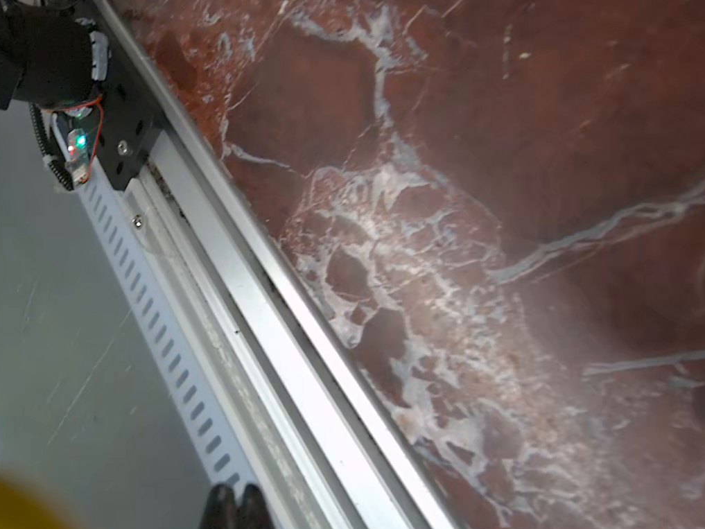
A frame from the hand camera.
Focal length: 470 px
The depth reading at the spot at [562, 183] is 0.187 meters.
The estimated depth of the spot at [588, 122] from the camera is 0.183 meters.
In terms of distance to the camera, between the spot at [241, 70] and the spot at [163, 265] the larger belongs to the spot at [163, 265].
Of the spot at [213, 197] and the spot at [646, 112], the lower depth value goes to the spot at [646, 112].
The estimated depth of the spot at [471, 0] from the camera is 0.197 meters.
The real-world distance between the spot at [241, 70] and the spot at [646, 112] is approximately 0.184 meters.
